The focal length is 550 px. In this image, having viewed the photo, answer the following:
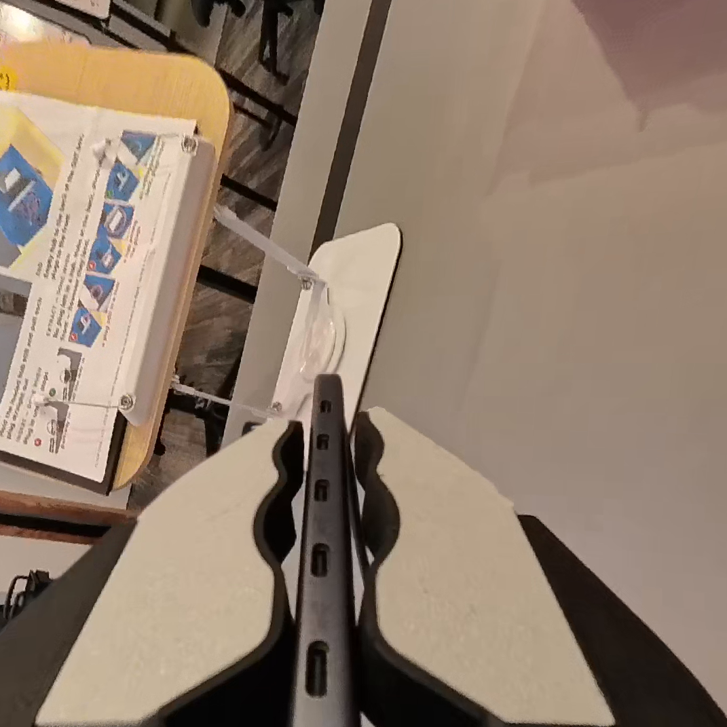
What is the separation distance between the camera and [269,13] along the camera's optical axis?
10.673 feet

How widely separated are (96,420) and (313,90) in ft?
1.776

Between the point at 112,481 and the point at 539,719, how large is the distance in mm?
406

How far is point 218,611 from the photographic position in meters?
0.069

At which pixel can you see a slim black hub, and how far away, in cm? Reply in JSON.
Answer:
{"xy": [324, 573], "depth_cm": 8.1}

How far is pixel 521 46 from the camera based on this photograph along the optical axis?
17.26 inches

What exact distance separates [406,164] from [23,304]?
0.342m

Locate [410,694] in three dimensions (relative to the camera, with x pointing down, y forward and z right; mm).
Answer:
(41, 61, 6)

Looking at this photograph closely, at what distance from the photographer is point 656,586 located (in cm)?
23.2

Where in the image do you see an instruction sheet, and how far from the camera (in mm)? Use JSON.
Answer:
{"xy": [5, 278], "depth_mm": 446}

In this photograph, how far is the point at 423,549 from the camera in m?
0.083

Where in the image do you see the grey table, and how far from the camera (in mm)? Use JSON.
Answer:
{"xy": [661, 380], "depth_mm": 266}

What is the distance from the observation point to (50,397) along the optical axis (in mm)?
420

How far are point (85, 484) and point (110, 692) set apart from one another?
39.3 cm

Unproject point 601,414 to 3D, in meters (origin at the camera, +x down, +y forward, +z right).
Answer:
(0.031, 0.285, 0.118)

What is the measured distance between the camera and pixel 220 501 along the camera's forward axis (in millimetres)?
92

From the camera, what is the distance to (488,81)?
18.01 inches
